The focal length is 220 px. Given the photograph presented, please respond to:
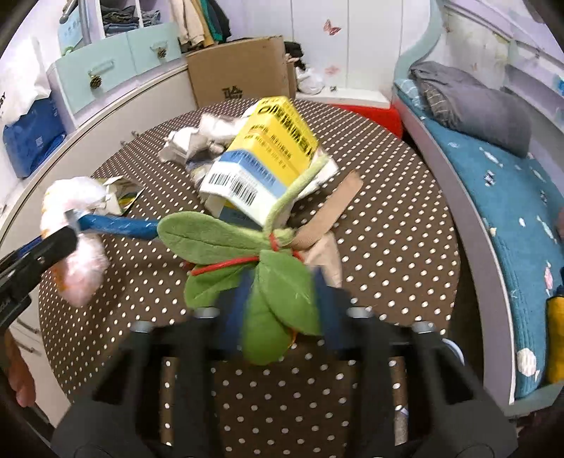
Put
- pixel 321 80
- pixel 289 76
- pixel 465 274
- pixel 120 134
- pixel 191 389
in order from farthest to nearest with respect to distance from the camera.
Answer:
1. pixel 321 80
2. pixel 289 76
3. pixel 465 274
4. pixel 120 134
5. pixel 191 389

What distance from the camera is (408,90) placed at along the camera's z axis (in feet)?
3.750

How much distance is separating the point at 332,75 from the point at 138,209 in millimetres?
1654

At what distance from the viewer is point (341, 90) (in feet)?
4.487

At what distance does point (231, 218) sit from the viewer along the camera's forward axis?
0.152m

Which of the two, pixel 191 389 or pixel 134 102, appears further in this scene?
pixel 134 102

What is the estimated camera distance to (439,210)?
17.2cm

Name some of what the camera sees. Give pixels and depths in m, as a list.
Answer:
- blue wrapper [120, 224]: 0.112 m
- flat brown card [331, 211]: 0.156 m
- green leafy plush toy [246, 257]: 0.115 m
- yellow-and-white carton [268, 166]: 0.136 m

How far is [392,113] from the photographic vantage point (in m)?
1.178

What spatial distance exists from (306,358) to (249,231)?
0.276 feet

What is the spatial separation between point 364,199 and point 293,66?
4.400 ft

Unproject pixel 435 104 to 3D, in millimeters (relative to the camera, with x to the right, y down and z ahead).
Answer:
(820, -607, 840)

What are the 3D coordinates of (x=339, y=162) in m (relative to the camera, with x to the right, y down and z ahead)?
(0.062, -0.060, 0.228)

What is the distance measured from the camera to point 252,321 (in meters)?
0.085

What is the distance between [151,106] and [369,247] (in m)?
0.944

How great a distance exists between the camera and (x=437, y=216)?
0.167m

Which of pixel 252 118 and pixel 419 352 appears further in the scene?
pixel 252 118

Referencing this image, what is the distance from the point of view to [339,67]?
1302mm
